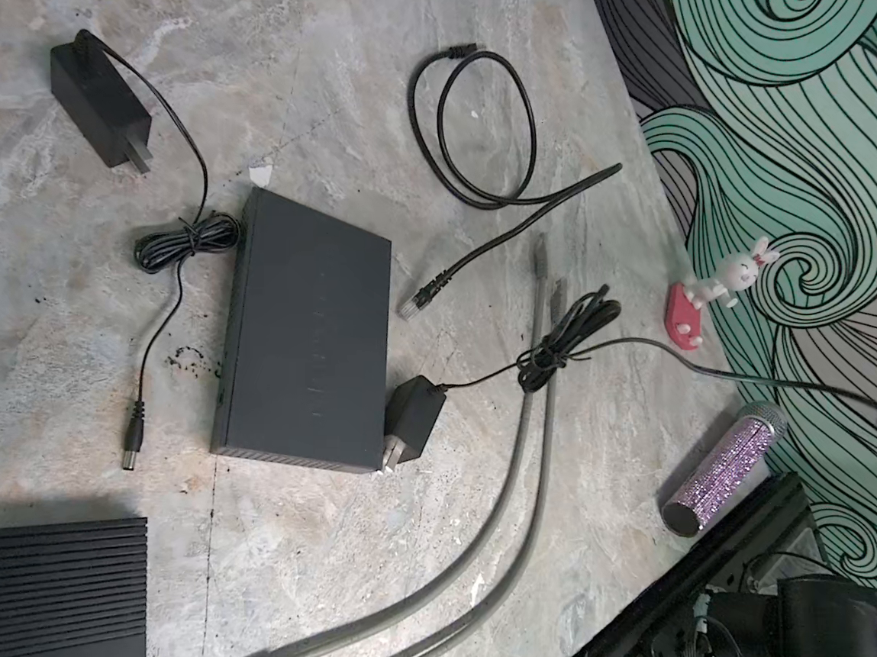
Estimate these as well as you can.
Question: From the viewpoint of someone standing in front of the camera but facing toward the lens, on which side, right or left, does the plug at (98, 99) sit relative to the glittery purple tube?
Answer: Right

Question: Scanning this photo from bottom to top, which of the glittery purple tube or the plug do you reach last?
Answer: The plug

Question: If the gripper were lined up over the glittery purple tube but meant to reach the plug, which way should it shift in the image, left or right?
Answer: Left

